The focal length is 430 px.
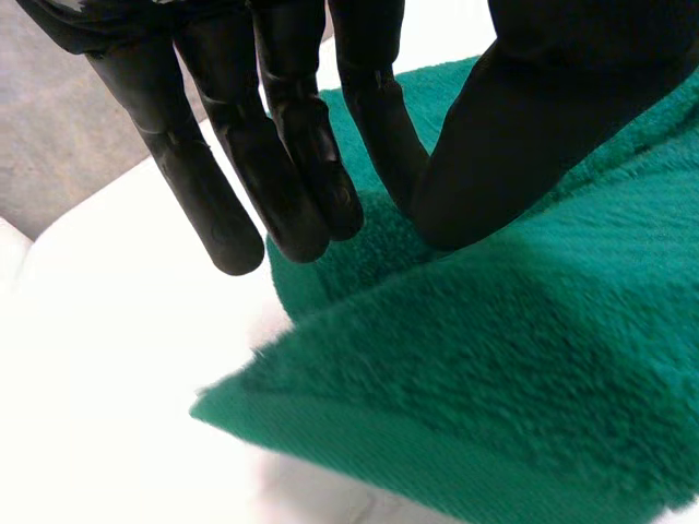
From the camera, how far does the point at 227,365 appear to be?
0.23 metres

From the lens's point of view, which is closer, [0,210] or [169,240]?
[169,240]

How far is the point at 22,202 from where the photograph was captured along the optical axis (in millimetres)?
561

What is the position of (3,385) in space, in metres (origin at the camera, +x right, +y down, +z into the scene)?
(-0.258, 0.090, 0.317)

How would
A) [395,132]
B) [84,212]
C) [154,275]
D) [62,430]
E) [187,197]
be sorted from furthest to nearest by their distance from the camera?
[84,212]
[154,275]
[62,430]
[395,132]
[187,197]

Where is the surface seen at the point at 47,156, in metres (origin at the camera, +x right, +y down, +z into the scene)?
(-0.390, -0.141, 0.547)

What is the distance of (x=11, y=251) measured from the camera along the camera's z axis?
0.52 m

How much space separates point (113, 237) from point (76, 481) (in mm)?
275

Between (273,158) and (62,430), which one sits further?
(62,430)

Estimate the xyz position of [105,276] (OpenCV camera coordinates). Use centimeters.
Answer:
(-21.4, 1.0, 37.3)

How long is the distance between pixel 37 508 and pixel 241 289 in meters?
0.15

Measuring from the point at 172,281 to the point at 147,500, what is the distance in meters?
0.16

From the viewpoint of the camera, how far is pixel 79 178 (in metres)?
0.57

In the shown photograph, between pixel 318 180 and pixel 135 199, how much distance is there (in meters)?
0.42

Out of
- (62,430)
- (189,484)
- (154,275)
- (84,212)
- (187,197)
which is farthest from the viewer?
(84,212)

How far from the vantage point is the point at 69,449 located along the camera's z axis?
0.24 m

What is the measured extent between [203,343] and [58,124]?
461mm

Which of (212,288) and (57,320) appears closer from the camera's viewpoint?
(212,288)

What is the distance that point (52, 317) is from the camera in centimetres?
36.2

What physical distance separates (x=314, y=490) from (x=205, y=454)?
62 mm

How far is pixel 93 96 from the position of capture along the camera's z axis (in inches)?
21.05

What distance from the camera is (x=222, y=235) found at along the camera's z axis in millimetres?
121

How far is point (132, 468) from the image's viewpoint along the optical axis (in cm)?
20.7
